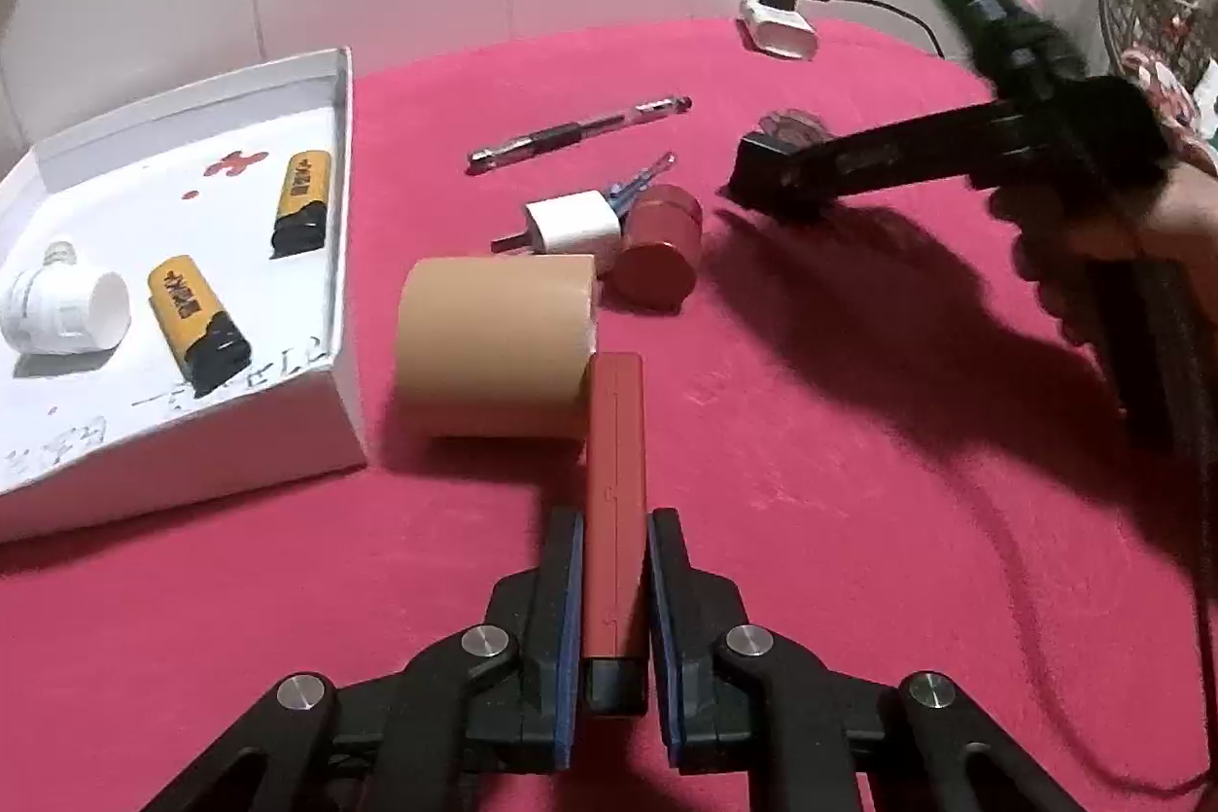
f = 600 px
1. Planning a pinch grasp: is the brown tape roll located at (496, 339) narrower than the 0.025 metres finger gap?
No
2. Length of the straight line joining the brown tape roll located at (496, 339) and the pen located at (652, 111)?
0.238 metres
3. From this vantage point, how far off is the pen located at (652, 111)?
0.320 metres
